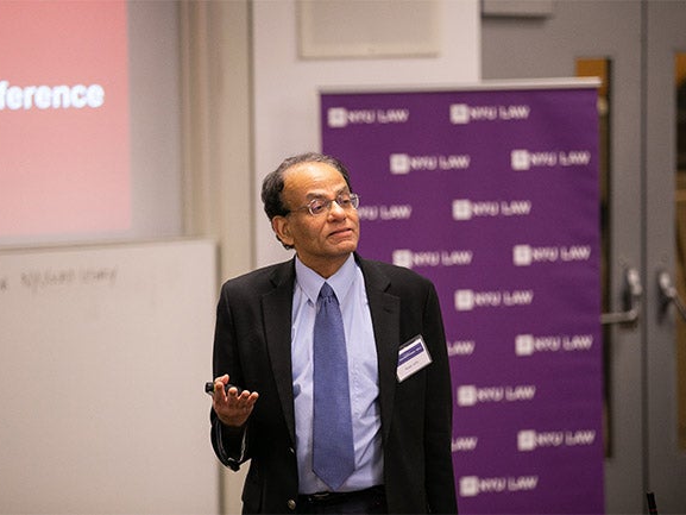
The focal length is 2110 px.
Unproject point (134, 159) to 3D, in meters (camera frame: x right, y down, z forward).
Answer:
(-0.84, -0.39, 8.54)

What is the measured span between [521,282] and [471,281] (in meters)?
0.21

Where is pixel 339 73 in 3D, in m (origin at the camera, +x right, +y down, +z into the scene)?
(-0.01, -0.74, 8.53)

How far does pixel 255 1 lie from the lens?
8.38 metres

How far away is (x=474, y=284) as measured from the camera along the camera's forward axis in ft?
27.5

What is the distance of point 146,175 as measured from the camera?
860cm

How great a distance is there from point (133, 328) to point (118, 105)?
36.5 inches

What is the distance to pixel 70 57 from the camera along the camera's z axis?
828cm

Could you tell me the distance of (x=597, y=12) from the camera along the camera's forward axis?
9.05 metres

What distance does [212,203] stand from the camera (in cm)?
853

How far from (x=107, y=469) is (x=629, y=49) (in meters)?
2.89

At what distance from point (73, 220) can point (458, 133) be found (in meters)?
1.57

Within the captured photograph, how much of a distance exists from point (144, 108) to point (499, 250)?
1543 mm

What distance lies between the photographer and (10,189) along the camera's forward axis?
823 cm

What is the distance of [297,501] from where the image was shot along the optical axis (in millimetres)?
4846

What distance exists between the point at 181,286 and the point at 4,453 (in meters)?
0.95

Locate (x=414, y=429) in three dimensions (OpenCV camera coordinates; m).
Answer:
(0.17, 0.41, 5.01)

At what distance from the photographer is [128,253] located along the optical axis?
8.18 metres
